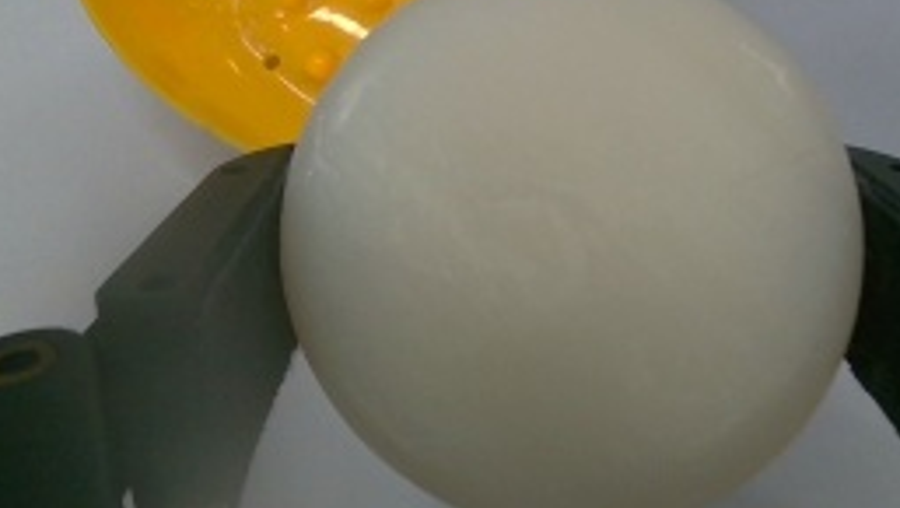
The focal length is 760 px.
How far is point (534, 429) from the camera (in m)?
0.073
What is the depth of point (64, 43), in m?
0.226
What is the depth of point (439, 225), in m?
0.074
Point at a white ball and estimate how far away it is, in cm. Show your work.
Position in the image: (572, 204)
Edges: (285, 245), (859, 245)
Span in pixels = 859 − 285 = 574 px
Real span ≈ 6.1 cm
Depth = focal length × real span ÷ span in pixels = 760 × 6.1 ÷ 574 = 8.1 cm
